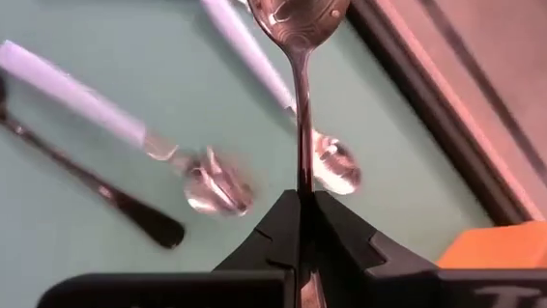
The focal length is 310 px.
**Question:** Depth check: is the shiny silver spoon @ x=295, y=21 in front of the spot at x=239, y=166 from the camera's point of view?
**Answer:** yes

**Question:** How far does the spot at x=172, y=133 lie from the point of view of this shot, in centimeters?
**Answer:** about 19.0 centimeters

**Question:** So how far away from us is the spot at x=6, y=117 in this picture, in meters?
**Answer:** about 0.170 meters

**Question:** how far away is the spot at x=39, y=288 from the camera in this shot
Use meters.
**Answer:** about 0.163 meters

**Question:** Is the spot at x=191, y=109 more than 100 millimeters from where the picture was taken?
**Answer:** yes

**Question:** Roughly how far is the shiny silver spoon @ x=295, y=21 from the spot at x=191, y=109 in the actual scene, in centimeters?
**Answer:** about 11.7 centimeters

